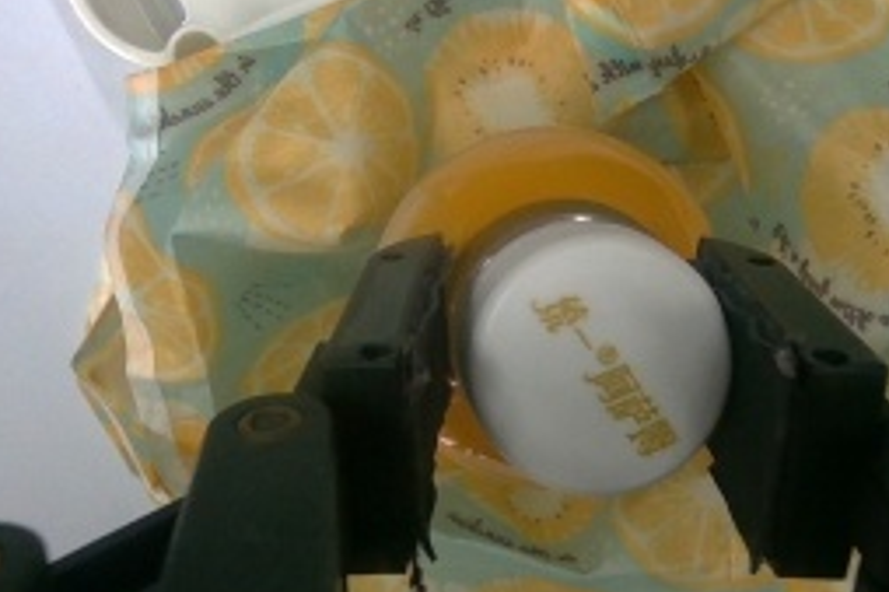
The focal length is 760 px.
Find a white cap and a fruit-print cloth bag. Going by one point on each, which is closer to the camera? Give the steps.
White cap: at (589, 324), depth ≈ 8.9 cm
Fruit-print cloth bag: at (845, 22), depth ≈ 19.4 cm
Depths: 8.9 < 19.4
Closer to the camera: white cap
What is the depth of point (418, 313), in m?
0.09
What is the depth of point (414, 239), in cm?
11.8
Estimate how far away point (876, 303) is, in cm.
18.6
